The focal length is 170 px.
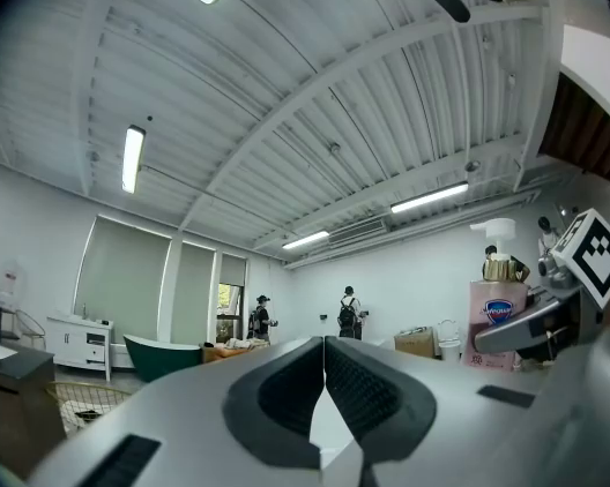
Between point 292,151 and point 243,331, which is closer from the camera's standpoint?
point 292,151

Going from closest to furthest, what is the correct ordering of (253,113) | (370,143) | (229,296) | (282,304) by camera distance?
(253,113) → (370,143) → (229,296) → (282,304)

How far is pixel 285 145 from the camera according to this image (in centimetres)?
185.2

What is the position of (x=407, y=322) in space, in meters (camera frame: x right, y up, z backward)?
(1.975, -1.540, -2.857)

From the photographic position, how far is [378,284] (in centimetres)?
345.9

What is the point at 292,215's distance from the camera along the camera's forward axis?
3.197 meters

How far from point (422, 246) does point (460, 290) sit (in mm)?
1133

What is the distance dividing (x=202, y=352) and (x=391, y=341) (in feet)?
11.368

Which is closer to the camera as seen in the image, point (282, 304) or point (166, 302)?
point (166, 302)

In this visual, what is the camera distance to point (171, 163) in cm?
188.5

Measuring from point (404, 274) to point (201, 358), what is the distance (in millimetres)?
4051

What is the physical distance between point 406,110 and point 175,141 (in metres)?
2.499

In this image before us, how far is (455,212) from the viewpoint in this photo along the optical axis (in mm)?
2436

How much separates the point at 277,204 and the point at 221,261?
2.003 m

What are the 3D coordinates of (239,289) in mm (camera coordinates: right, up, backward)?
(-1609, -1104, -4079)

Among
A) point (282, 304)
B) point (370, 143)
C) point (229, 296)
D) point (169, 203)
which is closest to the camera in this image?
point (370, 143)

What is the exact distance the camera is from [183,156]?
182.9 centimetres

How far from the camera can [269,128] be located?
145.4 cm

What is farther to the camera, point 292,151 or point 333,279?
point 333,279

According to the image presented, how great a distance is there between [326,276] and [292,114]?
142.89 inches

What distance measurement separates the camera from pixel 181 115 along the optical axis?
1358mm

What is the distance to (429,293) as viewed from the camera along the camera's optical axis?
2.750 metres

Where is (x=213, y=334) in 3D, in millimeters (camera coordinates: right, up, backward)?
(-1921, -1838, -3137)
